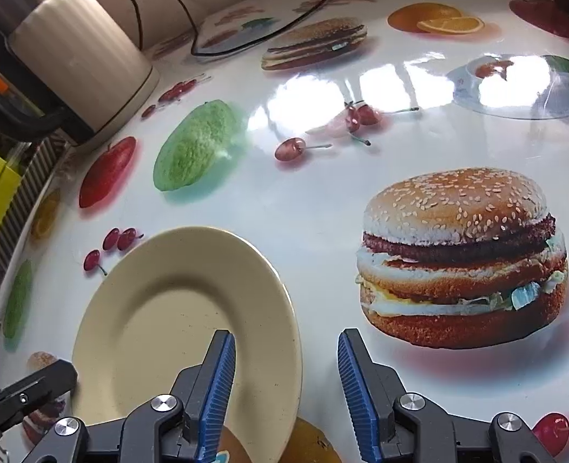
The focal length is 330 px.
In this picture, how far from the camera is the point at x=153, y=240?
approx. 7.0 in

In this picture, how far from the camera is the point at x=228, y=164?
approx. 8.3 in

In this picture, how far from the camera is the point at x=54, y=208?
approx. 12.5 in

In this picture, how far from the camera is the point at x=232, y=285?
approx. 5.7 in

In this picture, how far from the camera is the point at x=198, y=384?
approx. 3.2 in

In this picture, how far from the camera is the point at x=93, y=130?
approx. 12.5 in

